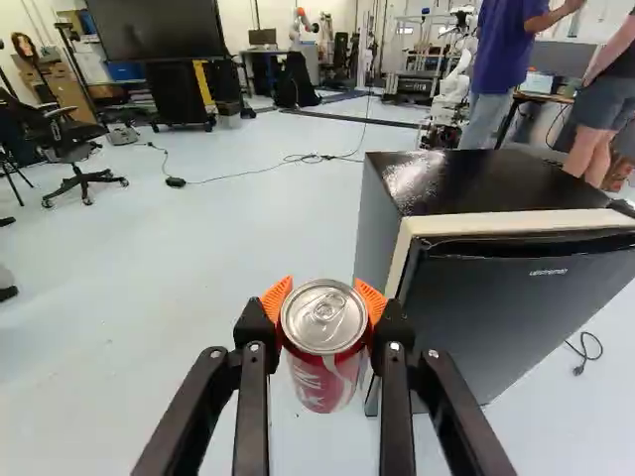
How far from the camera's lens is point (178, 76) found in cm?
330.0

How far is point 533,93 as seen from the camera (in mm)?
2357

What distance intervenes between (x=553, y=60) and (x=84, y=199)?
15.732 ft

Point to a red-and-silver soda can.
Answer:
(324, 372)

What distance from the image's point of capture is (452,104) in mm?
2660

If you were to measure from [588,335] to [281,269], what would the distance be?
161.2 centimetres

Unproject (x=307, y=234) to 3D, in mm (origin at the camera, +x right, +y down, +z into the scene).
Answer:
(-152, -101, 1706)

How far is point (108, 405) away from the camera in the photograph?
863 mm

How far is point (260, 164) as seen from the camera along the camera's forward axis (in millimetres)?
2746

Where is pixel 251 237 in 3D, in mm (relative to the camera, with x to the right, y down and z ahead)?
(-544, -79, 1683)

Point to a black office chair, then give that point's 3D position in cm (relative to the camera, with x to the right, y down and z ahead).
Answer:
[61, 139], at (-185.6, -76.1, 157.6)

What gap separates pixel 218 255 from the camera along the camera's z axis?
5.019 feet

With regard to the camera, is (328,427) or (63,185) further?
(63,185)

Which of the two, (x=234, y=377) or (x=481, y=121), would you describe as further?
(x=481, y=121)

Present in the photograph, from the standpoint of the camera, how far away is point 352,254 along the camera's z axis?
60.98 inches

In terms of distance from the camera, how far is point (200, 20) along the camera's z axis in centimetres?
273.0

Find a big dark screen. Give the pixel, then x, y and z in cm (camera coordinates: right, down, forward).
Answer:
[160,31], at (-203.9, -264.0, 277.3)

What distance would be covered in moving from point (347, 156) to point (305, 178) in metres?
0.836

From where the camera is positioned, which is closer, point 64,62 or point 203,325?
point 203,325

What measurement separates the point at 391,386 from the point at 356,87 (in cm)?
856.5
